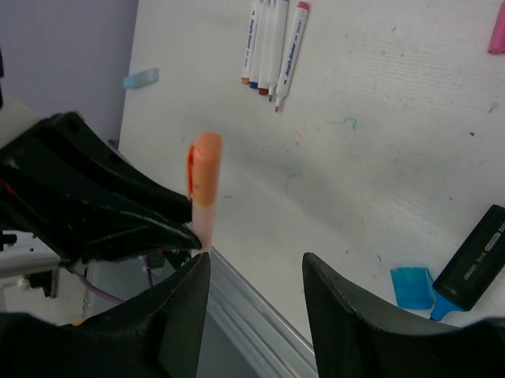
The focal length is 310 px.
1. Could you estimate how far the blue cap at (412, 285) is from the camera (centimetres)? No need to be exact. Tell me briefly.
The estimated depth of the blue cap at (412, 285) from the camera is 24 cm.
2. Could you estimate how far the orange cap at (205, 167) is from the camera (centimetres)? No need to be exact. Tell me briefly.
The estimated depth of the orange cap at (205, 167) from the camera is 16 cm.
3. Could you estimate how far the black marker at (473, 258) is from the camera (centimetres)? No need to be exact. Tell me briefly.
The estimated depth of the black marker at (473, 258) from the camera is 21 cm.
4. Could you estimate how far the pale blue marker at (141, 78) is from the camera (centimetres)? No need to be exact. Tell me briefly.
The estimated depth of the pale blue marker at (141, 78) from the camera is 57 cm.
5. the orange cap at (205, 167), width
Report lengths in centimetres. No need to be exact. Tell me briefly.
Measured across, the orange cap at (205, 167) comes to 2 cm.
6. In the real world, how long is the orange cap at (205, 167) (centimetres)? No need to be exact. Tell me briefly.
Tip to tip, the orange cap at (205, 167) measures about 4 cm.
